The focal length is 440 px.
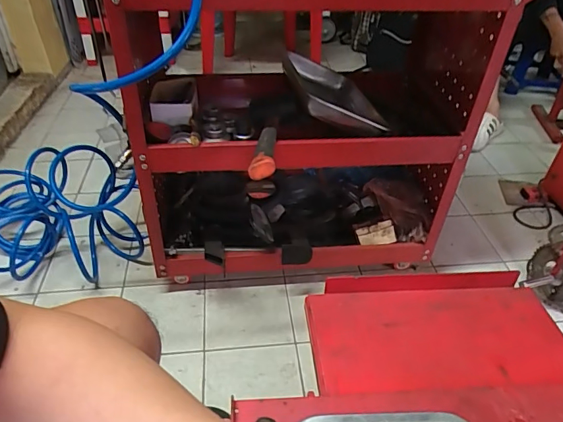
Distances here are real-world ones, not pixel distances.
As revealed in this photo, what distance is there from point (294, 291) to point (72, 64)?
1.719 m

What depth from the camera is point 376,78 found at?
3.561 ft

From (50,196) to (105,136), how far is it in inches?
18.08

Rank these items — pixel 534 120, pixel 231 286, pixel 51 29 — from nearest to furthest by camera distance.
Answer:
pixel 231 286, pixel 534 120, pixel 51 29

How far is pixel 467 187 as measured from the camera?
4.700 ft

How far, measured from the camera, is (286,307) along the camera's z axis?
3.421 ft

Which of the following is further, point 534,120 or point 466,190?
point 534,120

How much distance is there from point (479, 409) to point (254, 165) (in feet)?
1.478

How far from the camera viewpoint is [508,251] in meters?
1.238

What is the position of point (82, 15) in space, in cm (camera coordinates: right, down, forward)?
(-90.1, -88.3, 198.8)

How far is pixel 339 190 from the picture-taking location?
1203 mm

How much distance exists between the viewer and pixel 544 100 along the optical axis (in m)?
1.918

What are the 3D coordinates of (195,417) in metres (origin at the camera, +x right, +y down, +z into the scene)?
(-0.059, 0.141, 0.300)

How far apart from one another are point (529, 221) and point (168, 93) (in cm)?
107.6

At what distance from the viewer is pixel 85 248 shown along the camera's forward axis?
3.883ft

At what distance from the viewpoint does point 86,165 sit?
1.417 metres

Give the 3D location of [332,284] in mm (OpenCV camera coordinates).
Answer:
(77, 111, 666)

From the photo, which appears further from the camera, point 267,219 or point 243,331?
point 267,219

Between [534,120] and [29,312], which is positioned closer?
[29,312]

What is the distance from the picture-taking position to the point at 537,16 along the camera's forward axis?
173.8cm

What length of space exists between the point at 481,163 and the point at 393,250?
2.298 feet

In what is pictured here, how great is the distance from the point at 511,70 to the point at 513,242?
1126mm

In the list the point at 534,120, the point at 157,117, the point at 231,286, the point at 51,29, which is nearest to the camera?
the point at 157,117
